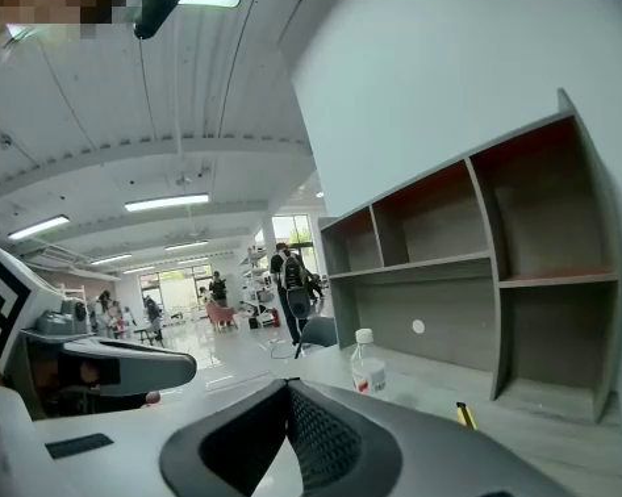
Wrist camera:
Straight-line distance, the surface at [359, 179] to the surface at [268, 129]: 83.5 in.
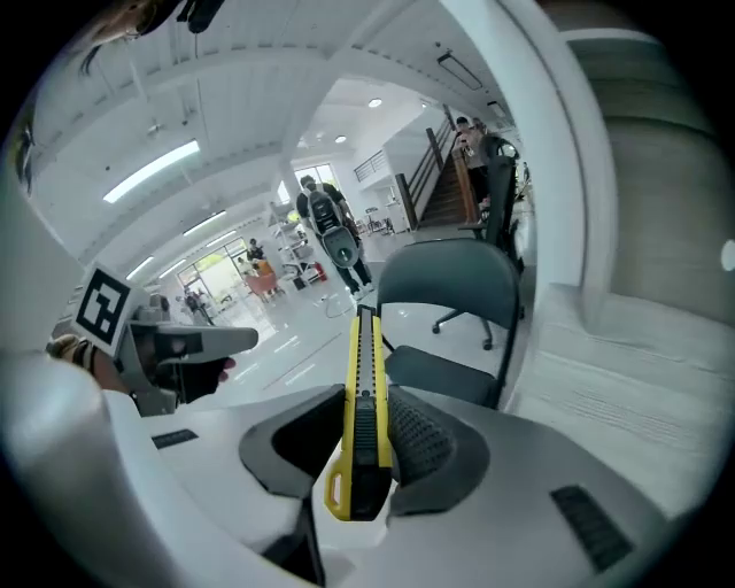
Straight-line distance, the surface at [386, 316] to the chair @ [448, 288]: 48.0 in.
